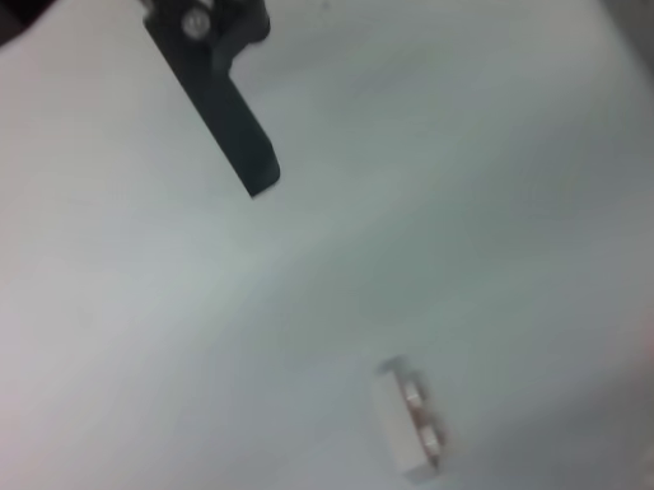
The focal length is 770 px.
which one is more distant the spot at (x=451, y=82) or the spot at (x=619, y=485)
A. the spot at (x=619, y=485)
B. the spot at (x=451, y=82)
B. the spot at (x=451, y=82)
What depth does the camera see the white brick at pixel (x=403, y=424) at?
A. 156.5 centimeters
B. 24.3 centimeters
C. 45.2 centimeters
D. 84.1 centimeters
B. 24.3 centimeters
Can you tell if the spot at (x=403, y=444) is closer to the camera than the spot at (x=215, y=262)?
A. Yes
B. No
A. Yes
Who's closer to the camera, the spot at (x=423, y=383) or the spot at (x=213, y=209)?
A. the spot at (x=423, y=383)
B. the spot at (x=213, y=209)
A. the spot at (x=423, y=383)
